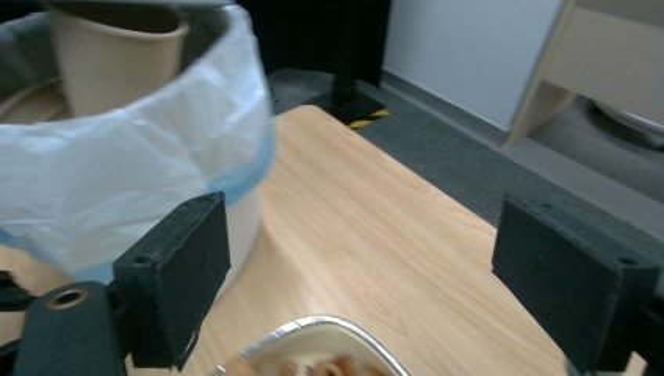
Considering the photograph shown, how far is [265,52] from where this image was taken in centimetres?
166.8

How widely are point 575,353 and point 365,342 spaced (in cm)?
15.4

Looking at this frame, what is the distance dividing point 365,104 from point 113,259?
1677mm

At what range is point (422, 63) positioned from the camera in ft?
5.433

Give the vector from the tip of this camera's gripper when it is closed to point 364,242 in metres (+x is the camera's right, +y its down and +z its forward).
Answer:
(0.032, 0.060, 0.305)

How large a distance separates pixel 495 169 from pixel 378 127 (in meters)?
0.556

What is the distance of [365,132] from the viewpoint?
1.617 m

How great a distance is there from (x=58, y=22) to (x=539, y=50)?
1444 mm

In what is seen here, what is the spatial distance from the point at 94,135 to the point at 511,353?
0.379 metres

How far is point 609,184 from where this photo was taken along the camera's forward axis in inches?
53.04

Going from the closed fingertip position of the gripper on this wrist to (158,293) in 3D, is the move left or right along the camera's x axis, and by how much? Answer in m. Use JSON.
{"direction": "left", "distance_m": 0.040}

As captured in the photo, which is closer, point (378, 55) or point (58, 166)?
point (58, 166)

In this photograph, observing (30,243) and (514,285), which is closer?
(514,285)

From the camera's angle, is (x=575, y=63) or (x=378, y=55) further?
(x=378, y=55)

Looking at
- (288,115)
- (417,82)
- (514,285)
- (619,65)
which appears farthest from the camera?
(417,82)

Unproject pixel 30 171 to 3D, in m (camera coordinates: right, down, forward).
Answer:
(-0.159, -0.009, 0.179)

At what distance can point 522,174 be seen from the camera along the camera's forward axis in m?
1.391

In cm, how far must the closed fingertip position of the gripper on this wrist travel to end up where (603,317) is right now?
6.7

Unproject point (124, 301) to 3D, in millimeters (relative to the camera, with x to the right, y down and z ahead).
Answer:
(-38, 21, 62)

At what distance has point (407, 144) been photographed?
1.541 metres

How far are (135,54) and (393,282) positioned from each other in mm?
317

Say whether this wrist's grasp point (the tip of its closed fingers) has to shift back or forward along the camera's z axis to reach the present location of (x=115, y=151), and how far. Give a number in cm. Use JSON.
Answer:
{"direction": "forward", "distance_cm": 7.5}

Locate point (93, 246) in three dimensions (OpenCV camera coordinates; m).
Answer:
(-0.149, 0.037, 0.212)

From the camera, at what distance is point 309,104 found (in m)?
1.694

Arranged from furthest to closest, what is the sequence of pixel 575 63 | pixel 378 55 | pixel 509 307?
pixel 378 55, pixel 575 63, pixel 509 307

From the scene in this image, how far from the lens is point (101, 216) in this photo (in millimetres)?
202

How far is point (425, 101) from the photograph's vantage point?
1.735 m
